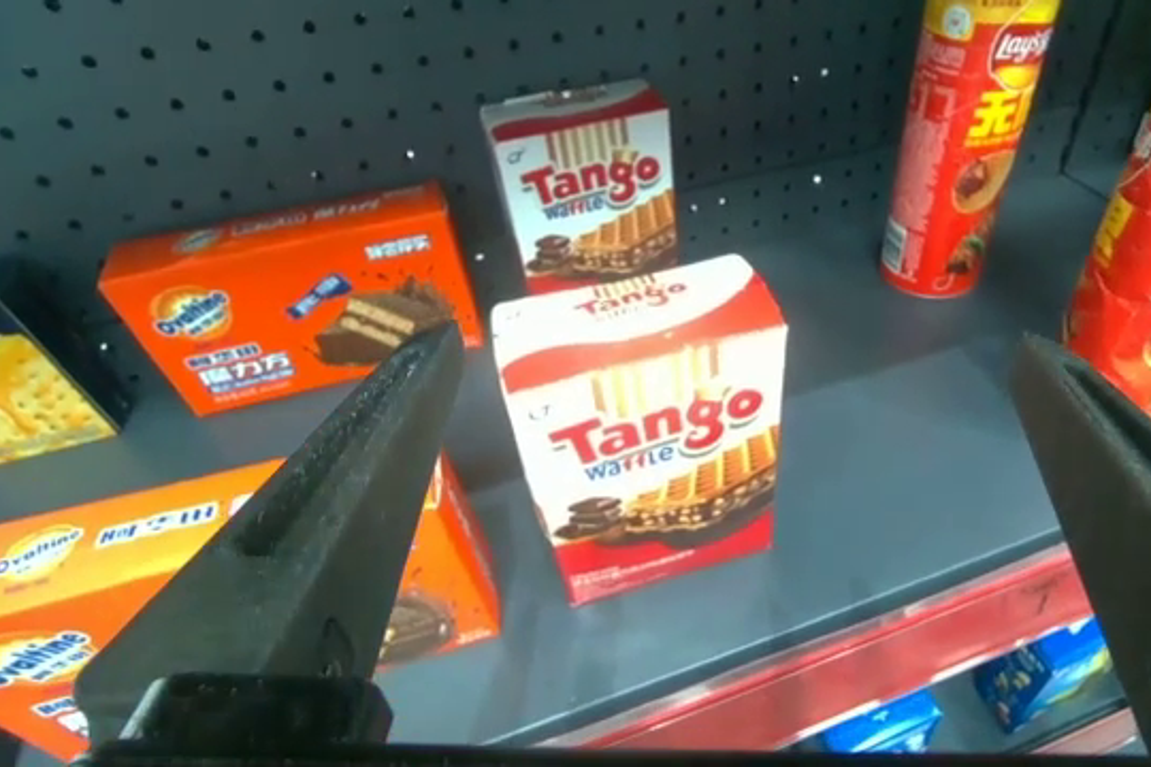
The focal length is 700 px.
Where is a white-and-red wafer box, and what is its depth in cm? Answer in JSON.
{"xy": [640, 361], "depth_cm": 23.0}
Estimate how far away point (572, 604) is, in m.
0.318
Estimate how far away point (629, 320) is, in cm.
24.2
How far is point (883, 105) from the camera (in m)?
0.496
